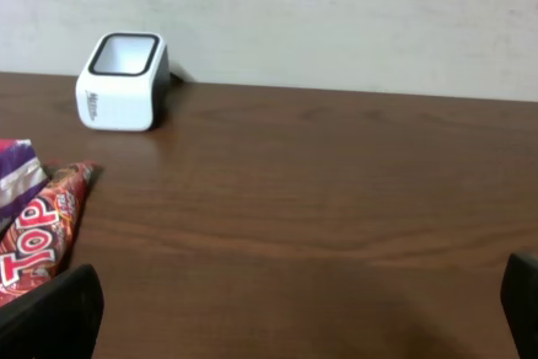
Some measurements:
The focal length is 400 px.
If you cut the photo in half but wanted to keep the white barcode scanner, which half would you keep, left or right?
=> Left.
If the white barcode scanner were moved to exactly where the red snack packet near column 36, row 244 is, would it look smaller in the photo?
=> No.
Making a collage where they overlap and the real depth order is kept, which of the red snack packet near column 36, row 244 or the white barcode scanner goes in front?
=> The red snack packet.
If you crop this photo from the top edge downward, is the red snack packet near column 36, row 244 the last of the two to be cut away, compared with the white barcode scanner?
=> Yes.
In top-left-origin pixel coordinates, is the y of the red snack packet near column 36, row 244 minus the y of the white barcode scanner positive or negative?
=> Positive.
